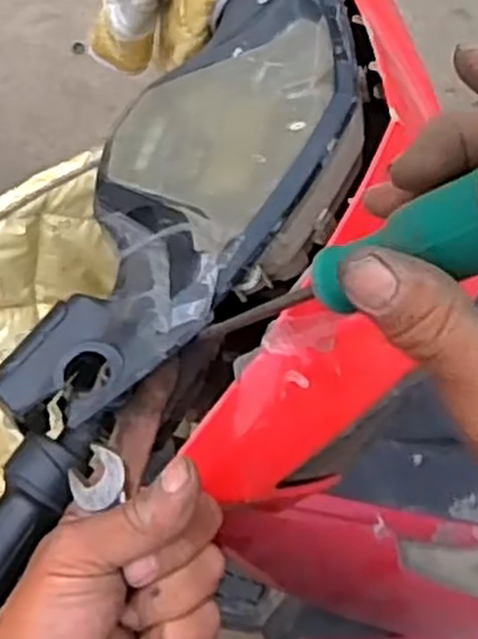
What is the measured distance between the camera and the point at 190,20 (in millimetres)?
573

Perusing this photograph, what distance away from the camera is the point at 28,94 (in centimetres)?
141.2

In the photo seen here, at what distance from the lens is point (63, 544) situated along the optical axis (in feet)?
1.095

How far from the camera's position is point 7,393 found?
412 millimetres

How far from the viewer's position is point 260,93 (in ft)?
1.541

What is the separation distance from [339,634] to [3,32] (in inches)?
46.41

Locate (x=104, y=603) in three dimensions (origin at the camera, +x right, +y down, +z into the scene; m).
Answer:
(-0.053, 0.108, 0.334)

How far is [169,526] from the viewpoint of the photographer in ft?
1.094

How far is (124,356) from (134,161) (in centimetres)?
16.5

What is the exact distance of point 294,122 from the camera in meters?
0.443

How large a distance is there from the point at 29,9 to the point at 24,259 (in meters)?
1.020

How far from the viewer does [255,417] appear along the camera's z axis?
0.406m

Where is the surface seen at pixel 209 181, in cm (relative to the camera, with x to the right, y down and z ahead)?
(-1.7, -7.9, 45.3)

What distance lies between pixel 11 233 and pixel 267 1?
1.124 feet

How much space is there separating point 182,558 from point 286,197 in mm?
176

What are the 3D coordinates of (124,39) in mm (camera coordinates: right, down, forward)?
(-94, -229, 635)

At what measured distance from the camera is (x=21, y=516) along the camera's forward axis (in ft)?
1.343

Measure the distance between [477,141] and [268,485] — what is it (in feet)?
0.725
